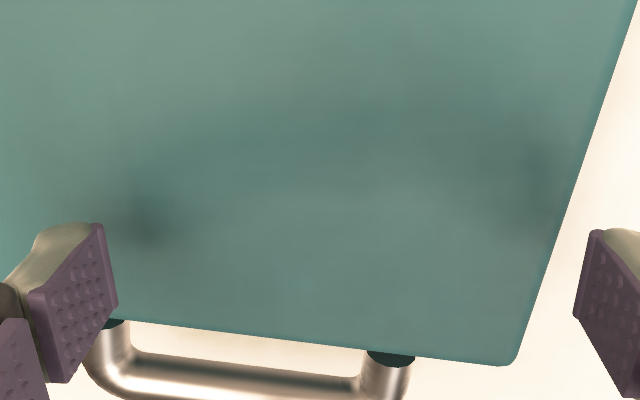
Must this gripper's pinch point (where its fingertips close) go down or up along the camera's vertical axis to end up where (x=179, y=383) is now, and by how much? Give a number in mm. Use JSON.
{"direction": "down", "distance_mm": 43}

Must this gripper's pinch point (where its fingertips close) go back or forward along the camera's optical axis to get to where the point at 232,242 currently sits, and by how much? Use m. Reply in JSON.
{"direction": "forward", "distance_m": 0.022}

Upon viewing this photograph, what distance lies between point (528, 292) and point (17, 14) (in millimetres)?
143

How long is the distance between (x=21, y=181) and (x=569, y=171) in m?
0.137

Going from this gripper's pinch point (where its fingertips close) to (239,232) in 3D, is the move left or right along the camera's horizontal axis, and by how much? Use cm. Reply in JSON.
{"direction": "left", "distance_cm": 2.6}

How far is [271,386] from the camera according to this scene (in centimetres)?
19.3

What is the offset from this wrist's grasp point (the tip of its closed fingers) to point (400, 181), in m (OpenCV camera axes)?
(0.015, -0.020, 0.011)

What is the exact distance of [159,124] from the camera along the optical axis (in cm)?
14.7

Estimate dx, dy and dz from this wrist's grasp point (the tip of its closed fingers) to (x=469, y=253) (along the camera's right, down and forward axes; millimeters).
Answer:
(34, -1, 19)

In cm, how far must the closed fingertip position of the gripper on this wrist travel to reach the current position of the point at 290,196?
2.5

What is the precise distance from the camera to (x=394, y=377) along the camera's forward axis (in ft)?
0.604

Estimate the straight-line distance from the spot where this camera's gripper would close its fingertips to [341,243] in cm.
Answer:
2.0

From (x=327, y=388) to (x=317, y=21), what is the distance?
0.116 metres

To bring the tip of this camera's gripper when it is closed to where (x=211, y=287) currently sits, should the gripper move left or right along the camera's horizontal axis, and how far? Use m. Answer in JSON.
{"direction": "left", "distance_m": 0.035}

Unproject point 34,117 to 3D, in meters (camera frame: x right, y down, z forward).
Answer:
(-0.069, -0.020, 0.148)

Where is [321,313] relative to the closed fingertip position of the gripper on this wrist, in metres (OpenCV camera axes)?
(-0.005, 0.016, 0.031)

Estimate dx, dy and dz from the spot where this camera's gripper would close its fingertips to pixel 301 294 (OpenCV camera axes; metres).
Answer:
(-0.010, 0.011, 0.028)

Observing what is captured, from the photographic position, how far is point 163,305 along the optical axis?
171 millimetres

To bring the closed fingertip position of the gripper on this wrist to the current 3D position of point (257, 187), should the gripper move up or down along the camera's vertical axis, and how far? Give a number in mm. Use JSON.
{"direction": "up", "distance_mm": 18}

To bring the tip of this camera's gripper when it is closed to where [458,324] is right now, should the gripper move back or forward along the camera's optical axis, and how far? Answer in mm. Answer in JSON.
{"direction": "forward", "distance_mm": 30}
